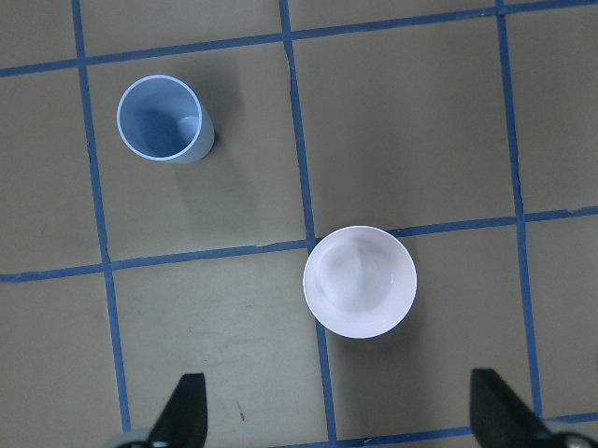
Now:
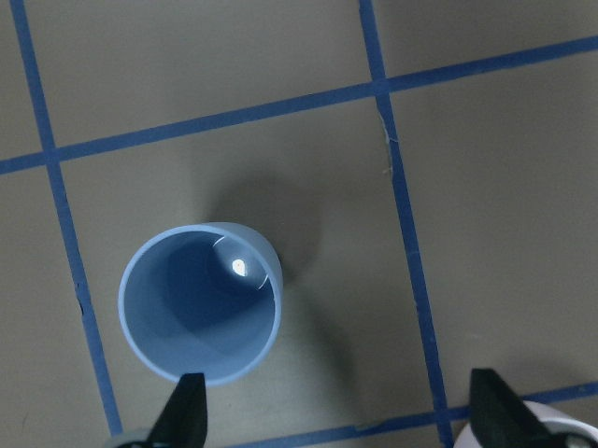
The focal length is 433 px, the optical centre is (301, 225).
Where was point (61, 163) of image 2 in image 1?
[87, 66]
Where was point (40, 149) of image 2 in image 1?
[75, 57]
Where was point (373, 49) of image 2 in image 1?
[284, 14]
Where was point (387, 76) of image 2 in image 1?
[291, 30]
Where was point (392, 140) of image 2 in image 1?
[292, 68]
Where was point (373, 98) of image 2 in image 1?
[282, 42]
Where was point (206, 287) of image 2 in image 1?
[169, 148]
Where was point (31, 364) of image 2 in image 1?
[52, 193]
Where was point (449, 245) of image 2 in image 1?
[322, 135]
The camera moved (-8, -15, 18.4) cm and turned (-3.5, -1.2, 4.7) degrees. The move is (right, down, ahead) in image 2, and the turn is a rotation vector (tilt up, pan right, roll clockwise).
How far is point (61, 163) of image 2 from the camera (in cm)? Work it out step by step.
In image 1: (87, 66)
Lens distortion: small
Without the rotation = (87, 66) rotated by (3.5, 1.2, -4.7) degrees = (80, 55)
Parallax in y = 55 - 163 = -108 px
Pixels from centre = 55 - 225 = -170 px
Depth = (focal length × move down - pixels from centre × move ahead) / parallax = (433 × (-15) - (-170) × 18.4) / (-108) = (-6495 - (-3128)) / (-108) = -3367 / (-108) = 31.2 cm
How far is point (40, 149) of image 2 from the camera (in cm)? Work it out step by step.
In image 1: (75, 57)
Lens distortion: small
Without the rotation = (75, 57) rotated by (3.5, 1.2, -4.7) degrees = (67, 47)
Parallax in y = 47 - 149 = -102 px
Pixels from centre = 47 - 225 = -178 px
Depth = (focal length × move down - pixels from centre × move ahead) / parallax = (433 × (-15) - (-178) × 18.4) / (-102) = (-6495 - (-3275.2)) / (-102) = -3219.8 / (-102) = 31.6 cm
